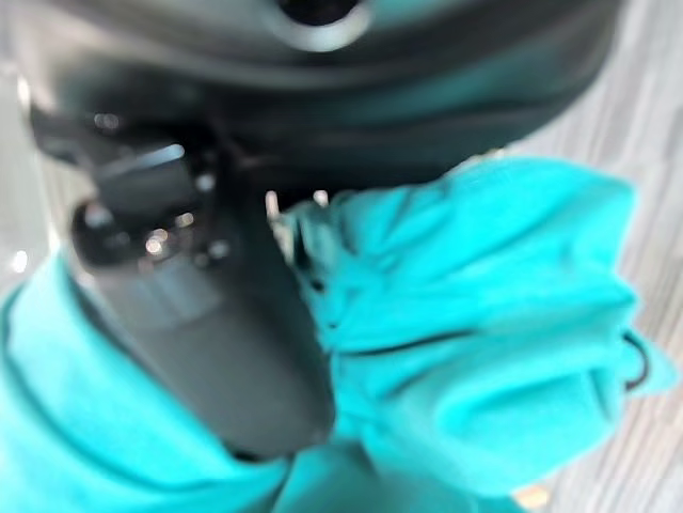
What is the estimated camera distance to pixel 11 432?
0.272ft

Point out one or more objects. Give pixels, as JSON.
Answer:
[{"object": "teal cloth", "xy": [470, 353]}]

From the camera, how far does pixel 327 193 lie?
104mm

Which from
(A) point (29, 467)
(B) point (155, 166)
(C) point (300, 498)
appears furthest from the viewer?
(C) point (300, 498)

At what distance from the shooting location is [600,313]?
11.2cm

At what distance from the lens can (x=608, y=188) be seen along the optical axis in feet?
0.372

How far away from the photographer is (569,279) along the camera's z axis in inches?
4.44

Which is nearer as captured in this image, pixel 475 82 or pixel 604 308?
pixel 475 82

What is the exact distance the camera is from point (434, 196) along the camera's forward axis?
0.106 meters

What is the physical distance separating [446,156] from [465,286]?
0.044 m

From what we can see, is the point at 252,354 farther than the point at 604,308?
No

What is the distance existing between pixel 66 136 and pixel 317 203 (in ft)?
0.214

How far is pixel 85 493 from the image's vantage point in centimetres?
8.7

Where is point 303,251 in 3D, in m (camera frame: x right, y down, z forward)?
(-0.012, -0.005, 0.106)

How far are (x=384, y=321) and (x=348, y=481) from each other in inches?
2.44

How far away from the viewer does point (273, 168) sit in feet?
0.250

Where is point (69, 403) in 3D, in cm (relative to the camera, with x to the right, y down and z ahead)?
(-7.2, 3.6, 8.5)

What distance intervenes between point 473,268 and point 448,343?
2.6 centimetres
